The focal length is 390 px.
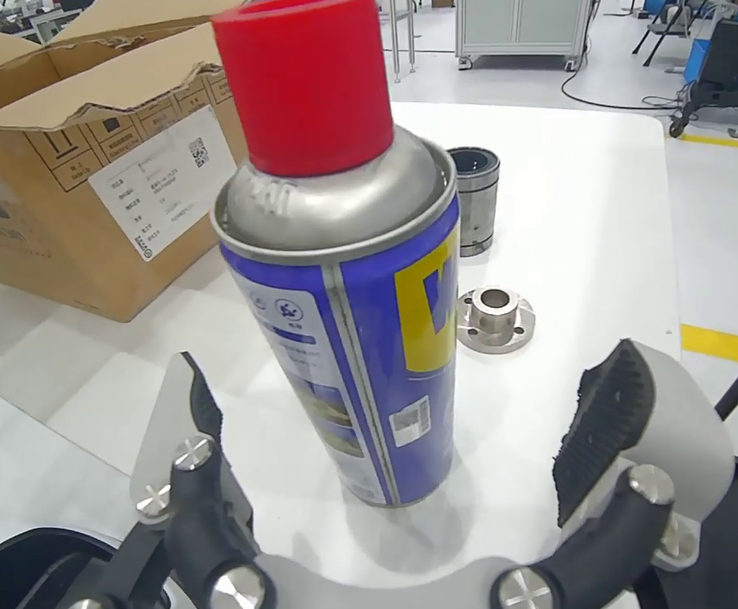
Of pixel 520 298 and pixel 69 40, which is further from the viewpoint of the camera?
pixel 69 40

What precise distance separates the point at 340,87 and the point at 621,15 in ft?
17.66

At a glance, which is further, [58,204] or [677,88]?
[677,88]

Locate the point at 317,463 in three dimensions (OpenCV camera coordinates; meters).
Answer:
(-0.029, 0.088, 0.207)

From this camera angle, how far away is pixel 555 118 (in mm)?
491

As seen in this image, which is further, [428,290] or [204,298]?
[204,298]

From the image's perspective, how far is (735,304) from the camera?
3.341 ft

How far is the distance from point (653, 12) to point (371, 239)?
5.16 m

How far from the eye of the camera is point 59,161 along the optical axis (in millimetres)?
257

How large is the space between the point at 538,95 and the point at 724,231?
62.35 inches

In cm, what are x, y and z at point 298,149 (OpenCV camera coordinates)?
(-1.5, -3.3, 8.3)

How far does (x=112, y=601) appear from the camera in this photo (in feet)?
0.20

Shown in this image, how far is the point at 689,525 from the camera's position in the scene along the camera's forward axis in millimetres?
62

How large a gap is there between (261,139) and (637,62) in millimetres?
3737

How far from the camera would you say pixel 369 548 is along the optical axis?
6.73 inches

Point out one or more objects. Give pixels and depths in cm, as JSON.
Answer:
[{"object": "cylinder", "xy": [475, 197], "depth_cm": 27.9}, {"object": "spray can", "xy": [348, 302], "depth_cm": 9.0}]

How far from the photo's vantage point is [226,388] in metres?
0.26

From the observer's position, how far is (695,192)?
1.46 metres
